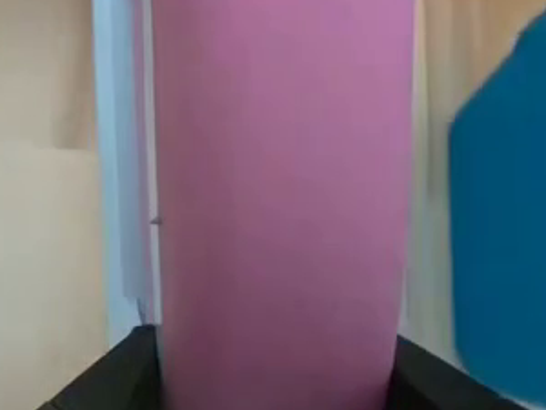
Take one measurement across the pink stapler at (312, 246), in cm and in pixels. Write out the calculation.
Actual size ≈ 3.1 cm
Edge pixels: (162, 246), (404, 246)
Size in the image = 404 - 162 = 242 px
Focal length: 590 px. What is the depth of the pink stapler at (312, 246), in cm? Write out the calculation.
Distance from the camera = focal length · actual size / size in the image = 590 · 3.1 / 242 = 7.6 cm
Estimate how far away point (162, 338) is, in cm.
8.3
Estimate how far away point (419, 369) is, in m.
0.084
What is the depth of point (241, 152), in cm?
7.0
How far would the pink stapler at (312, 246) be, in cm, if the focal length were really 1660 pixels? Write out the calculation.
Distance from the camera = focal length · actual size / size in the image = 1660 · 3.1 / 242 = 21.3 cm
